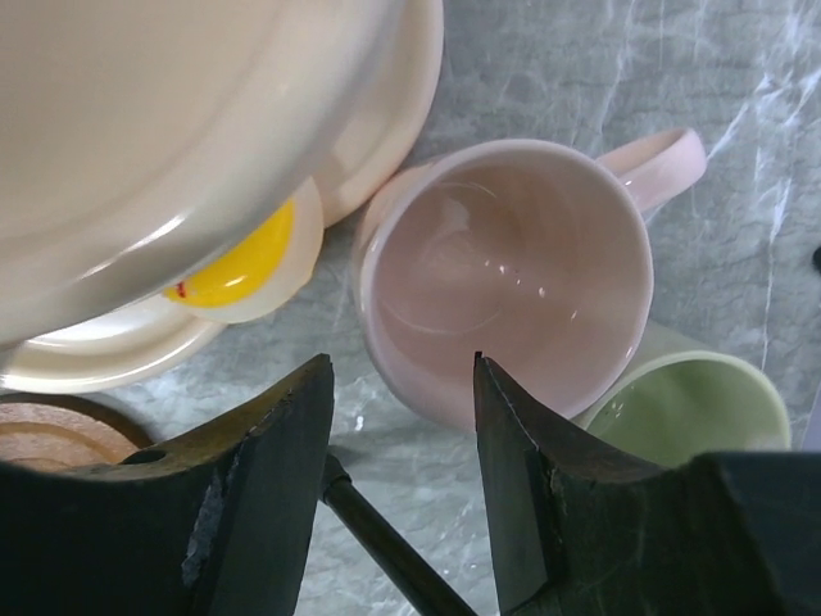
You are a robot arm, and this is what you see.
> If a vertical line swept across the image from right to left, which would it hit last: the light green mug at (685, 401) or the pale pink glossy mug at (503, 249)? Return JSON.
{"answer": "the pale pink glossy mug"}
> If some code reports x(the pale pink glossy mug at (503, 249)) < x(the light green mug at (685, 401)) for this photo, which way across the image, right or left, does its x-axis run? Return JSON.
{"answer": "right"}
